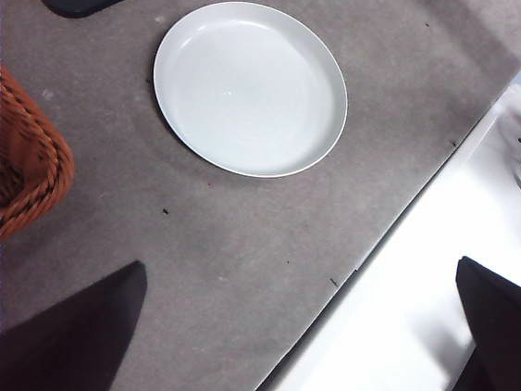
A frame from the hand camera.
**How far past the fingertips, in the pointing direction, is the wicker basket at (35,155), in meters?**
roughly 0.165m

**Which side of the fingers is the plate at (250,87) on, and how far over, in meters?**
left: 0.053m

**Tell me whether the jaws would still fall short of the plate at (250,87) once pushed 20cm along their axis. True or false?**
true

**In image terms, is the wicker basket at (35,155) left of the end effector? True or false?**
true

